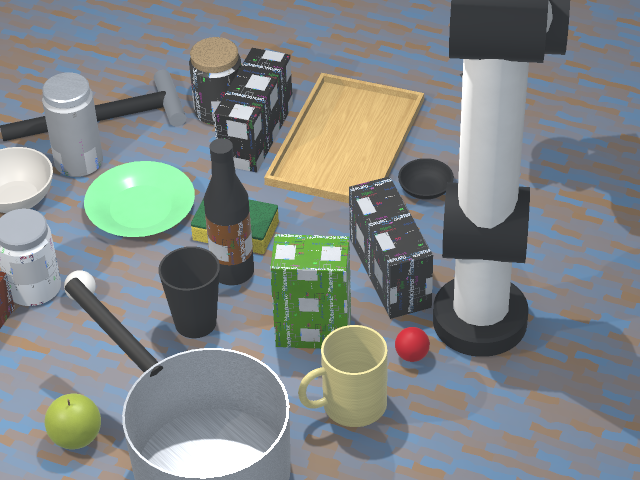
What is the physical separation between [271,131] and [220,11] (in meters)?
0.350

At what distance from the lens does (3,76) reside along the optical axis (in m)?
2.576

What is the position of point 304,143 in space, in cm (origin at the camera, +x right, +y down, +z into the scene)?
(-2.3, -14.6, 243.7)

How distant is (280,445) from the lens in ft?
6.258

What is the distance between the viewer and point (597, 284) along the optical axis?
221.7 centimetres

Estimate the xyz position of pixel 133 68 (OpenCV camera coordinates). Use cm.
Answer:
(-29.8, -27.4, 258.1)

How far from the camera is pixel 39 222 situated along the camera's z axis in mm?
2158

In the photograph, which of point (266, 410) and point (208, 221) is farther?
point (208, 221)

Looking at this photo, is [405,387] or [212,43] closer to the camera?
[405,387]

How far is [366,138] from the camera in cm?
244.1

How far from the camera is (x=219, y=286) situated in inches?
87.96

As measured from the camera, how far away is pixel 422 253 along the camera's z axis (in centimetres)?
212.4

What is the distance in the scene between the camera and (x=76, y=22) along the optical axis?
2672mm

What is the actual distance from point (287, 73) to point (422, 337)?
54.0 centimetres

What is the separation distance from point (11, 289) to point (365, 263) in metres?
0.486

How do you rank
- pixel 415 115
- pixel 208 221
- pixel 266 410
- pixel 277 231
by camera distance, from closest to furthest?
pixel 266 410, pixel 208 221, pixel 277 231, pixel 415 115

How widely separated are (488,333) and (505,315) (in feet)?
0.131
